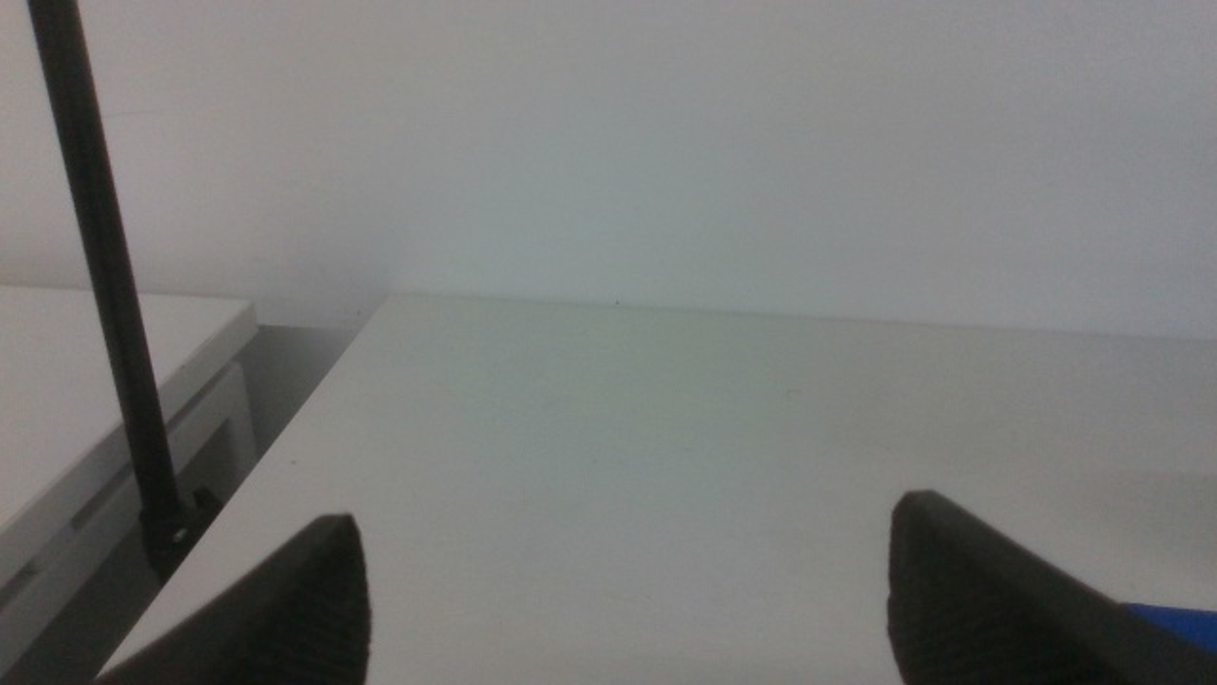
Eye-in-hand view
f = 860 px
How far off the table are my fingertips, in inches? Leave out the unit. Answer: 7.2
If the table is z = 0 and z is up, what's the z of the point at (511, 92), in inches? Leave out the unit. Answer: 6.3
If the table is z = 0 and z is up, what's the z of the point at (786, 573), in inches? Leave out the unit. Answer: 0.0
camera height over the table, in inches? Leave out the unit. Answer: 10.2
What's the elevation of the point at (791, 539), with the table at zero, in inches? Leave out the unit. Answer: 0.0
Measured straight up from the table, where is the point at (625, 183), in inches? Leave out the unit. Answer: 4.0
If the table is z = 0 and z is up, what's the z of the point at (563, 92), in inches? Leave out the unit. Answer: 6.4
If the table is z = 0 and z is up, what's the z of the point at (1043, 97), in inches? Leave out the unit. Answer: 6.7
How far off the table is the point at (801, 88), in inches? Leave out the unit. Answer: 6.8
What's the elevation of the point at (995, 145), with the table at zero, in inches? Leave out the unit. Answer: 5.4
